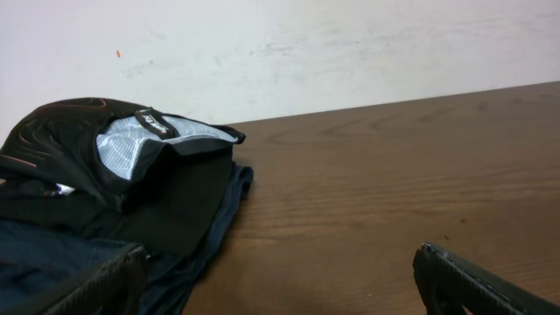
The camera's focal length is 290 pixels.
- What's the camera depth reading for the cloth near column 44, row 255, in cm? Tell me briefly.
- Roughly 21.8 centimetres from the viewpoint.
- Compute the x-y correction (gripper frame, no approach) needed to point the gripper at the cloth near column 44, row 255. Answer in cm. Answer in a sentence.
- Shift 18.4 centimetres to the left and 9.1 centimetres down.
